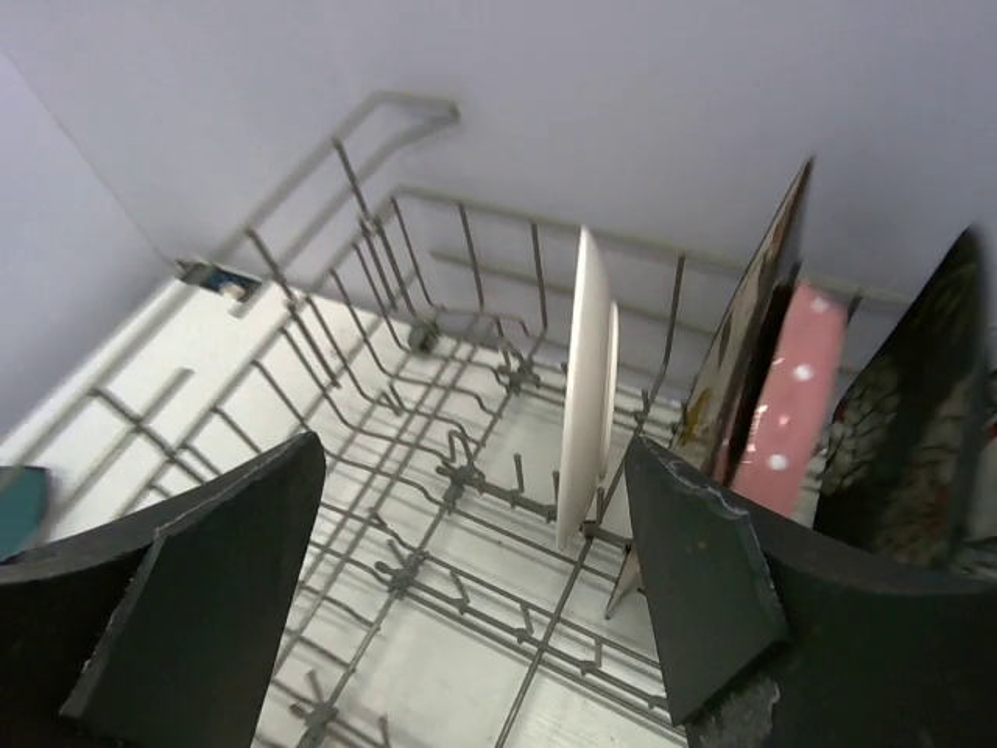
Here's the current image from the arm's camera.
lateral correction for the dish rack @ 410,343: left
tool tip to the dish rack @ 410,343 along axis (cm): 30.6
